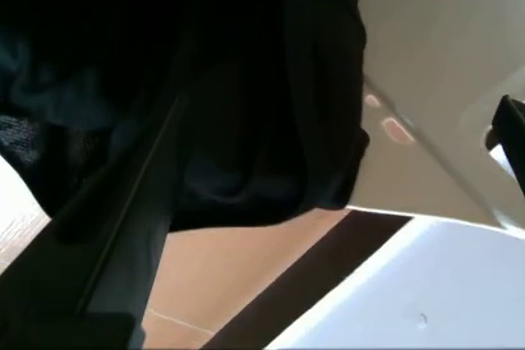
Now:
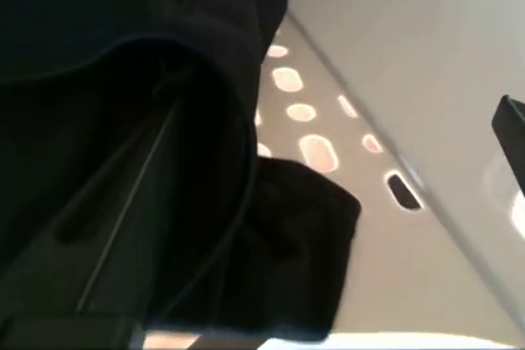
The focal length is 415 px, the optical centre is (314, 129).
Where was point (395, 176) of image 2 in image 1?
[391, 121]
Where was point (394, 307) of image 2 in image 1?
[390, 199]
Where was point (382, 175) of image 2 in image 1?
[381, 121]
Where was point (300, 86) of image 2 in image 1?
hidden
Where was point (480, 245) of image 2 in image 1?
[458, 163]
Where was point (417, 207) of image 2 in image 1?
[407, 140]
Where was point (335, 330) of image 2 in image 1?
[345, 209]
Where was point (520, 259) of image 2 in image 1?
[489, 170]
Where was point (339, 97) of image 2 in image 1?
hidden
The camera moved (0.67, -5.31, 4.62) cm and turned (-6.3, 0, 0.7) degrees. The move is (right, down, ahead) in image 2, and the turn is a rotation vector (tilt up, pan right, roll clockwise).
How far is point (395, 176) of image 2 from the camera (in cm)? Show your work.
Same point in image 1: (391, 121)
Lens distortion: small
With the camera's turn undone = (391, 121) rotated by (6.3, 0, -0.7) degrees = (391, 74)
Parallax in y = 74 - 176 = -102 px
Pixels from centre = 74 - 129 = -55 px
Depth = (focal length · move down - pixels from centre · move ahead) / parallax = (415 · (-5.31) - (-55) · 4.62) / (-102) = (-2203.65 - (-254.1)) / (-102) = -1949.55 / (-102) = 19.1 cm
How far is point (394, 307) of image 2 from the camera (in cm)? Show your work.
Same point in image 1: (390, 199)
Lens distortion: small
With the camera's turn undone = (390, 199) rotated by (6.3, 0, -0.7) degrees = (390, 152)
Parallax in y = 152 - 307 = -155 px
Pixels from centre = 152 - 129 = 23 px
Depth = (focal length · move down - pixels from centre · move ahead) / parallax = (415 · (-5.31) - 23 · 4.62) / (-155) = (-2203.65 - 106.26) / (-155) = -2309.91 / (-155) = 14.9 cm
